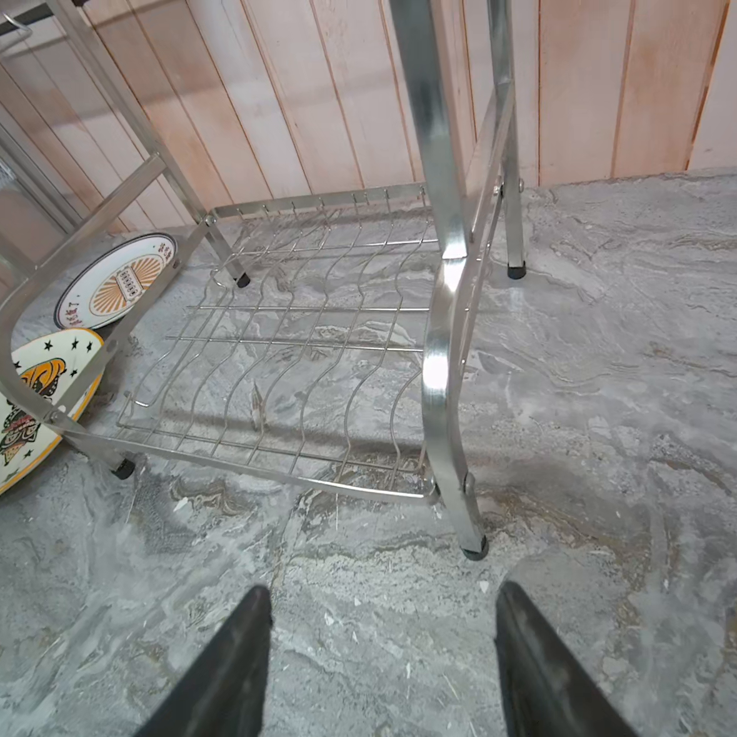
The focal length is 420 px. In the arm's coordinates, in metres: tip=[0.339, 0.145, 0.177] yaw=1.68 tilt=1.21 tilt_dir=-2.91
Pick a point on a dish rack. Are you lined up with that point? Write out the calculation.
Dish rack: at (300, 384)
Going straight down, the gripper lands at: (472, 692)
Error right in the image: about -0.120 m
Error up in the image: about 0.214 m
Image right, in the arm's axes = (cos(yaw), sin(yaw)) = (cos(1.68), sin(1.68)) = (-0.109, 0.994)
Image up, in the arm's axes = (-sin(yaw), cos(yaw)) = (-0.994, -0.109)
Move = error right * image right + error up * image up = -0.120 * (-0.109, 0.994) + 0.214 * (-0.994, -0.109) = (-0.200, -0.143) m
New position = tip + move = (0.339, 0.145) + (-0.200, -0.143) = (0.139, 0.002) m
Distance to move = sqrt((-0.200)^2 + (-0.143)^2) = 0.246 m
Lined up (within 0.02 m)? 0.246 >= 0.02, so no
